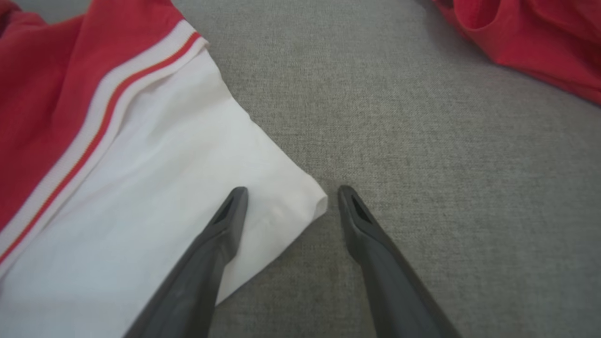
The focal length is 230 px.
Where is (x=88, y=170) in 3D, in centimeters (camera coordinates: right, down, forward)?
(-8.5, 0.1, 9.0)

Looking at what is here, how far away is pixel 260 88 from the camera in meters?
0.118

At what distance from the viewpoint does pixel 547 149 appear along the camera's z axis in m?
0.120

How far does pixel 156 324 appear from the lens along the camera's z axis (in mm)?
51

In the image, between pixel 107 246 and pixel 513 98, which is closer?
pixel 107 246

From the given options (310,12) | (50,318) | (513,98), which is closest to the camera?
(50,318)

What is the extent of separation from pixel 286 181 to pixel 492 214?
0.299 ft

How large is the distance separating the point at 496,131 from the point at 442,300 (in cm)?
9.5

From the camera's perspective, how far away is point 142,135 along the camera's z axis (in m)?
0.097

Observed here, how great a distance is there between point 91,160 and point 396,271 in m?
0.120

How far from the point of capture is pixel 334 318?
0.078 m

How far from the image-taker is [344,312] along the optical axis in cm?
7.9

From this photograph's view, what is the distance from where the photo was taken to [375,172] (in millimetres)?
102

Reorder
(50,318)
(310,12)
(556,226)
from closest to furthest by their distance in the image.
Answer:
(50,318) < (556,226) < (310,12)

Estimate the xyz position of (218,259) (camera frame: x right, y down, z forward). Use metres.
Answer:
(-0.025, 0.028, 0.071)

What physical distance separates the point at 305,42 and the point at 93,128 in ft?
0.386

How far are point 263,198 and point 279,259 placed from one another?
24 millimetres

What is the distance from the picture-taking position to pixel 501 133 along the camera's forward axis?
0.121 metres

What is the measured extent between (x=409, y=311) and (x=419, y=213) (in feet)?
0.157

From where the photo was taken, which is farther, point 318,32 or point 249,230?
point 318,32

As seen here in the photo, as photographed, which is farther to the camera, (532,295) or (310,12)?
(310,12)

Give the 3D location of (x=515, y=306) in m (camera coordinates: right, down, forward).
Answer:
(0.083, 0.053, 0.084)

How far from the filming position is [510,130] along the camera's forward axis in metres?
0.123
